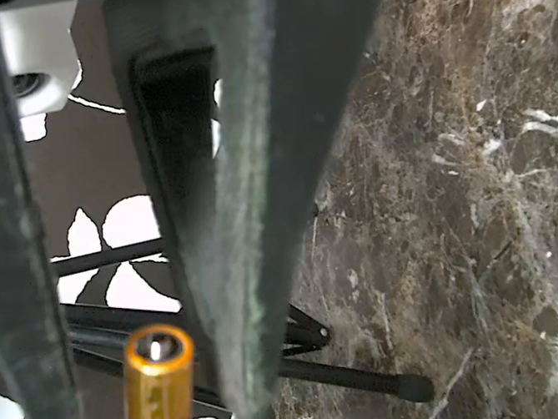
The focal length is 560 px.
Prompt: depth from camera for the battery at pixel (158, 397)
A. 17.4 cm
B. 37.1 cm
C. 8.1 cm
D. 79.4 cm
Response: C

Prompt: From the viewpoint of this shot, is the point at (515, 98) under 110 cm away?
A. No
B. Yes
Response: B

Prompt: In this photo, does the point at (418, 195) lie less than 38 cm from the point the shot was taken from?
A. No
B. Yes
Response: A

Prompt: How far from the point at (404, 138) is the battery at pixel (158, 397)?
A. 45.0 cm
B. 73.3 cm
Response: A

